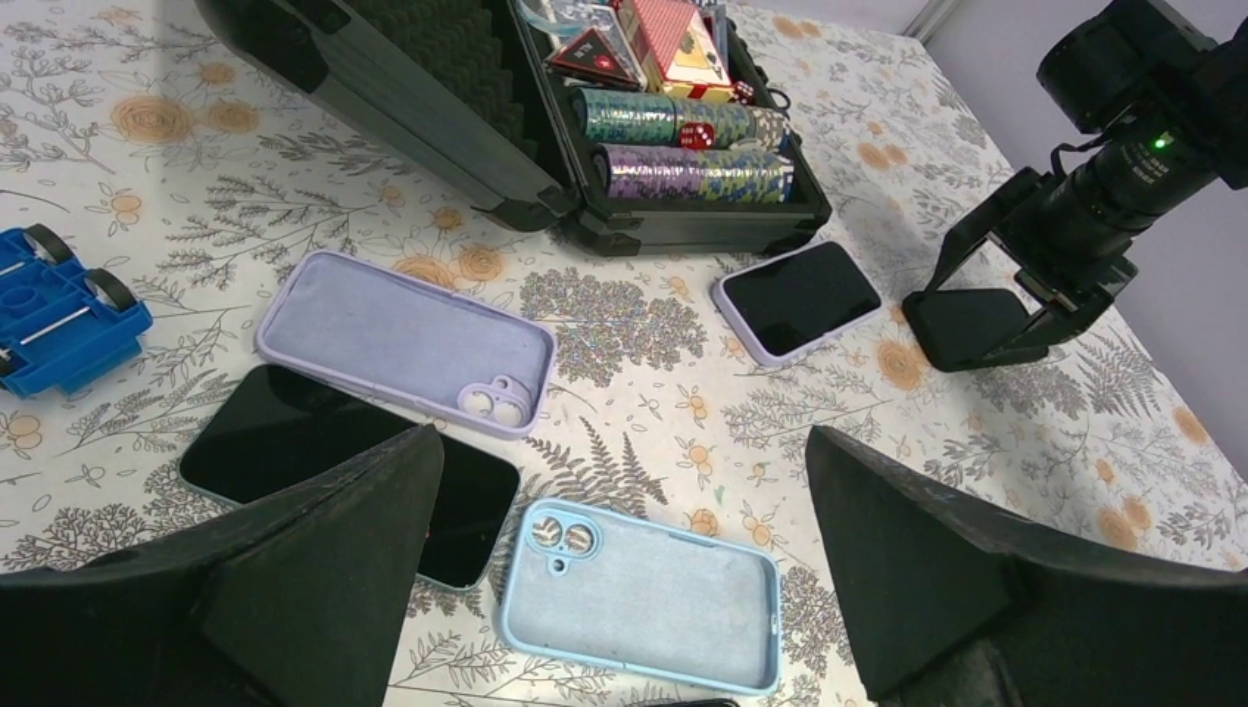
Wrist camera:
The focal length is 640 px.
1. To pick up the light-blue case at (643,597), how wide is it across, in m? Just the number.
0.074
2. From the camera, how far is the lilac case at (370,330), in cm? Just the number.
35.0
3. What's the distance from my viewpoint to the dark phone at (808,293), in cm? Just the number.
48.9
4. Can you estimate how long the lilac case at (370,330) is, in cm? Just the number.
15.3
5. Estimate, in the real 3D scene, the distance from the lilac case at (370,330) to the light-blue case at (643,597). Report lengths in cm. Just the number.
20.7
